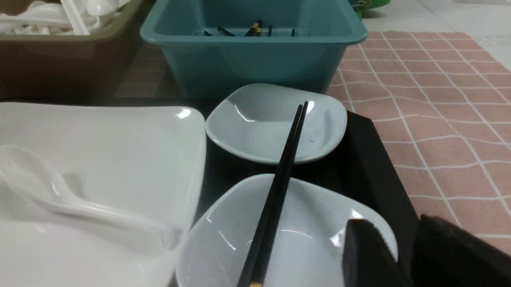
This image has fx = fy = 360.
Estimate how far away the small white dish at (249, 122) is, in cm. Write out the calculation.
True size ≈ 13.3 cm
Opposite edges: (211, 112), (341, 138)
Size in the image = sqrt((341 - 211)^2 + (138 - 112)^2) = 133 px
Distance = focal length * true size / size in the image = 360 * 13.3 / 133 = 36.0 cm
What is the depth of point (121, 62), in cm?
44.3
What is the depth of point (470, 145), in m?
0.38
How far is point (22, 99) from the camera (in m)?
0.42
